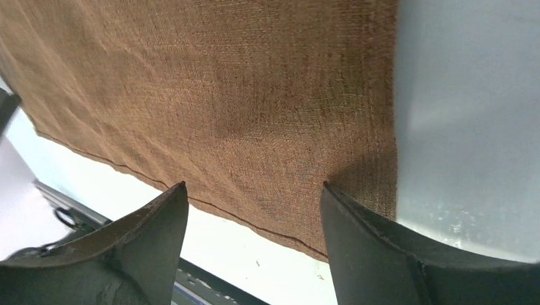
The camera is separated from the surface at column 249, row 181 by 18.2 cm.
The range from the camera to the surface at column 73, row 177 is 44.8 cm.
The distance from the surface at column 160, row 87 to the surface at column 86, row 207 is 43.4 cm.
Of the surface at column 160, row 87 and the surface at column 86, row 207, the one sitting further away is the surface at column 86, row 207.
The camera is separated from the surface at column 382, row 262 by 8.0 cm.
